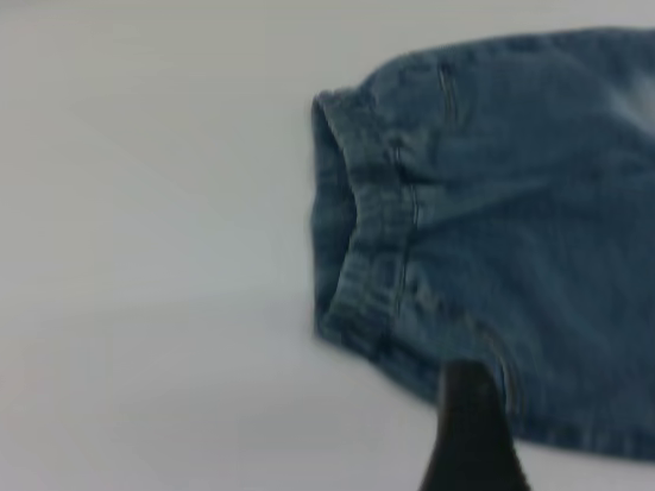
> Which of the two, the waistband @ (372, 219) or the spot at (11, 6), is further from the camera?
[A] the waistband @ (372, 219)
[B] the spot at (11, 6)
B
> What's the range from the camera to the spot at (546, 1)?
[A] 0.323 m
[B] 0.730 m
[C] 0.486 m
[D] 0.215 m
B
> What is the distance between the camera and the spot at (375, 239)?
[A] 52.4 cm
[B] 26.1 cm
A
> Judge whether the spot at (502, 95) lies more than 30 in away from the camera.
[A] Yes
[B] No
B
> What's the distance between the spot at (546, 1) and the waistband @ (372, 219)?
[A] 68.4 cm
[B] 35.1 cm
B
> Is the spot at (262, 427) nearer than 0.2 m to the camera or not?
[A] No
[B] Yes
A
